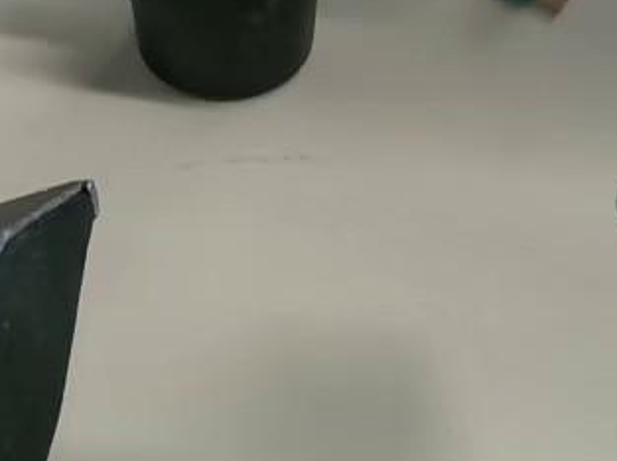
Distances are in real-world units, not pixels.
Tell me how far it is between the spot at (12, 422) and the spot at (310, 99). No need to be exact. Say it as you would aloud. Thirteen centimetres.
Depth-wise, the spot at (241, 2) or the spot at (310, 99): which comes first? The spot at (241, 2).
how far away is the spot at (434, 448) from the spot at (0, 54)
No need to be exact. Say it as you would aloud. Fourteen centimetres.
